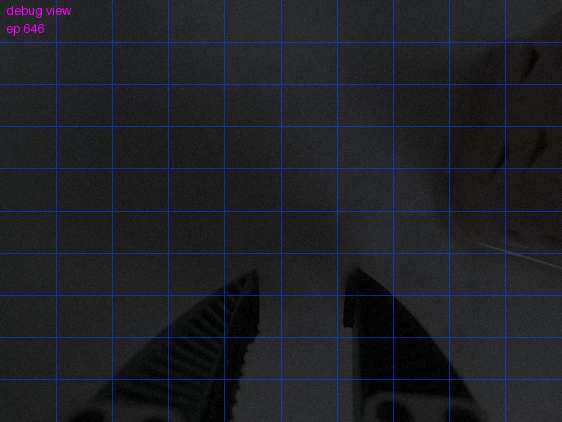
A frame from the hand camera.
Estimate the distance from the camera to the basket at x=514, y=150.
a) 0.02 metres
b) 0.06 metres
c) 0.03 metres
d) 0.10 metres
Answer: d
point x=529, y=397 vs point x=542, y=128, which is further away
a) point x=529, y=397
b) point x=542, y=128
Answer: a
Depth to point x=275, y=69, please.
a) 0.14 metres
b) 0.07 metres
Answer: a
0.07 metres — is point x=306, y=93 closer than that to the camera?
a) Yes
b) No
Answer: b
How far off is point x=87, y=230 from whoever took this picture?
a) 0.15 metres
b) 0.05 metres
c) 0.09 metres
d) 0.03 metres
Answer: a
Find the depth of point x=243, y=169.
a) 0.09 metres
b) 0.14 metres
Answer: b
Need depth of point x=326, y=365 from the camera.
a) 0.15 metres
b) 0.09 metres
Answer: a
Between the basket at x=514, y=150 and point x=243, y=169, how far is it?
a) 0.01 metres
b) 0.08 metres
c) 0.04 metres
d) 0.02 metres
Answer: b
